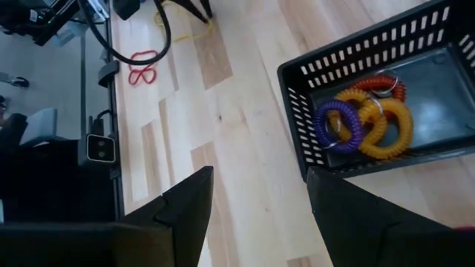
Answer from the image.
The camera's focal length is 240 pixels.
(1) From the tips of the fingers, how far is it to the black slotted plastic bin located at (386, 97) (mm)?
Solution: ~176mm
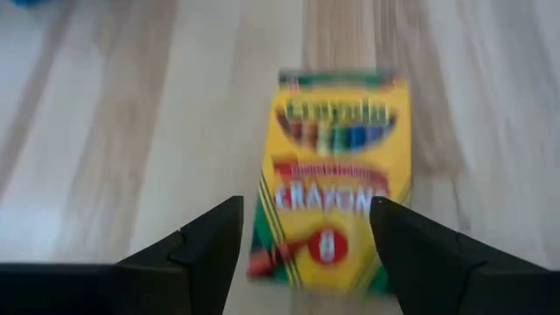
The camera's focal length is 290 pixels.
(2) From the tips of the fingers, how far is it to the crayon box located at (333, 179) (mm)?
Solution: ~17mm
